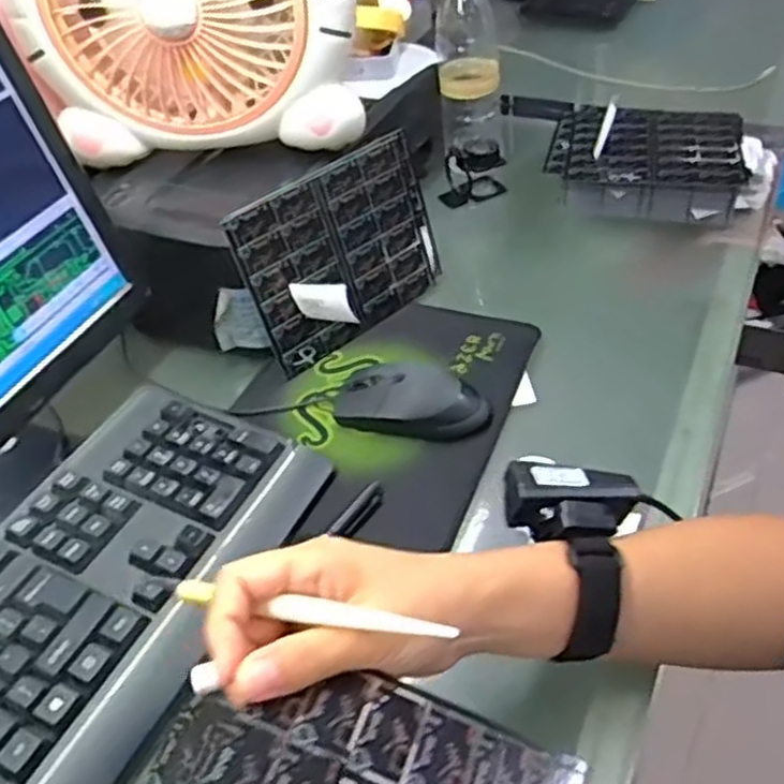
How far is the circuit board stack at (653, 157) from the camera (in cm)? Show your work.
Edge pixels: (544, 163), (762, 173)
Real span ≈ 22.7 cm
Apparent span = √((762 - 544)² + (173 - 163)²) = 218 px
Focal length ≈ 780 px
Distance from the camera = focal length × real span / apparent span = 780 × 22.7 / 218 = 81.2 cm
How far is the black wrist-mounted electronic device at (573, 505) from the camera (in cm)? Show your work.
Edge pixels: (504, 485), (639, 502)
Real span ≈ 7.4 cm
Apparent span = √((639 - 504)² + (502 - 485)²) = 136 px
Distance from the camera = focal length × real span / apparent span = 780 × 7.4 / 136 = 42.4 cm
